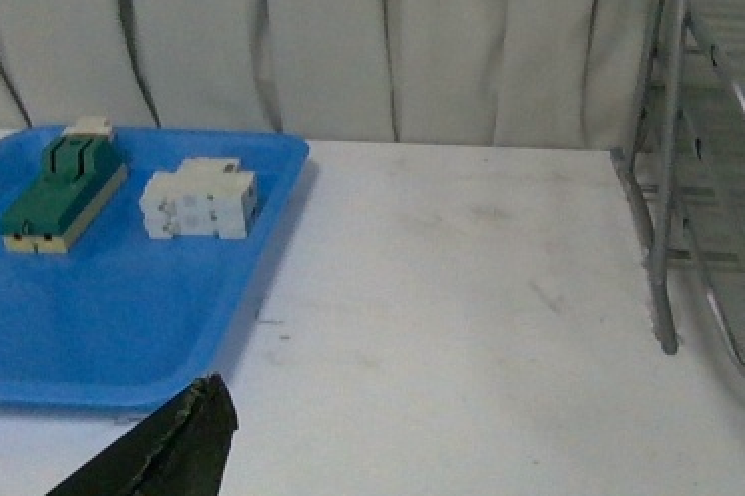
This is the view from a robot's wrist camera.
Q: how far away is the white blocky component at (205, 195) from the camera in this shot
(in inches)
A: roughly 23.2in
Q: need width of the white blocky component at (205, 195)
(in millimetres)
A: roughly 83mm
